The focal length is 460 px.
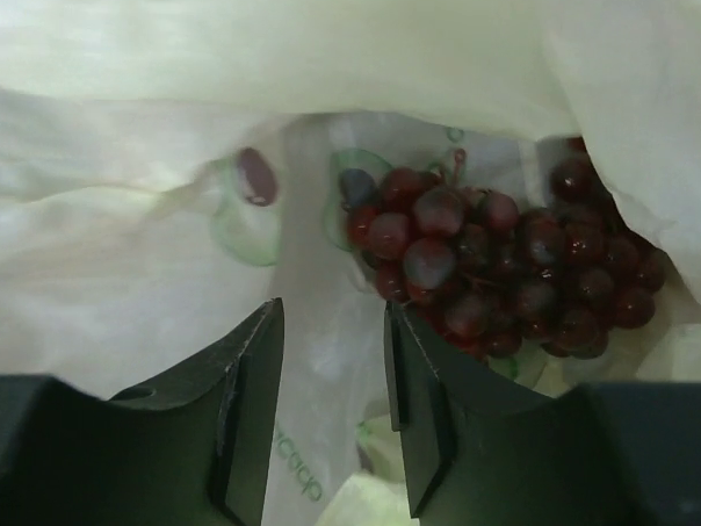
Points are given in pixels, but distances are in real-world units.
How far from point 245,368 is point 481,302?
13.5cm

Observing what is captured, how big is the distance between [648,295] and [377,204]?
5.14 inches

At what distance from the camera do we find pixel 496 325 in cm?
20.5

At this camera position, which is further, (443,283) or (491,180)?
(491,180)

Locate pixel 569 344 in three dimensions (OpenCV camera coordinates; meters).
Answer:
(0.100, 0.037, 0.208)

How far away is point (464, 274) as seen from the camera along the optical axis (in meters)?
0.197

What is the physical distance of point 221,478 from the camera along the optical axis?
0.248 ft

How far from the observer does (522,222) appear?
0.681ft

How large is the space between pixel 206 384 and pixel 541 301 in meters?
0.168

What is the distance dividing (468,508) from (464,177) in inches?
7.14

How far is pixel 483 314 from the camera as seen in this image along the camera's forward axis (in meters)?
0.197

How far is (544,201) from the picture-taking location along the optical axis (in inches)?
8.75

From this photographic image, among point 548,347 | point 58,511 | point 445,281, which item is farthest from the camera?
point 548,347

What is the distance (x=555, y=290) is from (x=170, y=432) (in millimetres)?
188

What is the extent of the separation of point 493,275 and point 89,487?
0.186 metres

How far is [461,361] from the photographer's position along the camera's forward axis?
88mm

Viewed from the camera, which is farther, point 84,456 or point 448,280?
point 448,280

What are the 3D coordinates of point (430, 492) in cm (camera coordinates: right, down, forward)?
(1.5, 4.4, 8.7)

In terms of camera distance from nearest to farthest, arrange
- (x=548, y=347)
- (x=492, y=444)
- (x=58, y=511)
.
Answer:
(x=58, y=511) < (x=492, y=444) < (x=548, y=347)

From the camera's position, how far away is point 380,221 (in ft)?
0.636

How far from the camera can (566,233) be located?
0.202 m

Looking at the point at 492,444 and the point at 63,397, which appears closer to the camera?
the point at 63,397

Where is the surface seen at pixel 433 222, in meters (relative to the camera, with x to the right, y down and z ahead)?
(0.034, -0.017, 0.185)
